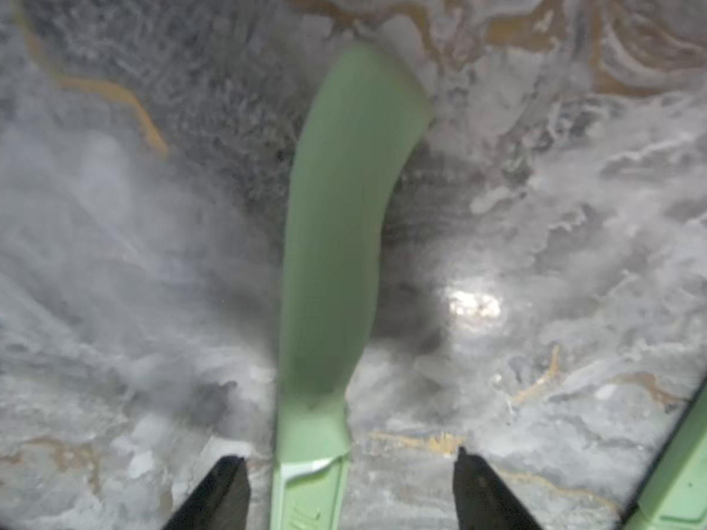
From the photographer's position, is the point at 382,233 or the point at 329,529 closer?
the point at 382,233

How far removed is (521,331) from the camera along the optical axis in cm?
9.5

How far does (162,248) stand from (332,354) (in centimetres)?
4.1

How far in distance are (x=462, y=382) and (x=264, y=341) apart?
0.051 meters

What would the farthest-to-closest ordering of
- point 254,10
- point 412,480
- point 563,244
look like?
1. point 412,480
2. point 563,244
3. point 254,10

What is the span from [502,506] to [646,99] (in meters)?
0.075

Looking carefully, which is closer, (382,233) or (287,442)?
(382,233)

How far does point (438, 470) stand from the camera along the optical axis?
0.118 meters

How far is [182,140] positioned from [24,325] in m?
0.056

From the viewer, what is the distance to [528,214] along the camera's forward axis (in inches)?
3.16

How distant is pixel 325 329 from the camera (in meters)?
0.086

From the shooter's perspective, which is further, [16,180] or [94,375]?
[94,375]

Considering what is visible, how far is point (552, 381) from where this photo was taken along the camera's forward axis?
103mm

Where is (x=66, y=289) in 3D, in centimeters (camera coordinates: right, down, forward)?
(-6.1, 0.5, 8.4)

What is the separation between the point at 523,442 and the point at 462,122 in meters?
0.088

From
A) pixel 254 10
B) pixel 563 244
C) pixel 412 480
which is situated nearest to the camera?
pixel 254 10

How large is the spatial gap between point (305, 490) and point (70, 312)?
0.075m

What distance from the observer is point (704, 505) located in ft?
0.396

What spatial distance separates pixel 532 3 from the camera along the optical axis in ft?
0.207

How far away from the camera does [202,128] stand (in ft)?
0.230

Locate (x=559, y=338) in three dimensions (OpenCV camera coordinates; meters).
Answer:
(0.050, 0.016, 0.096)

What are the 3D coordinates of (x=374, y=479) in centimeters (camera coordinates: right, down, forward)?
(0.6, 5.9, 11.8)

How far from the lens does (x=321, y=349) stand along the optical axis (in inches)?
3.47
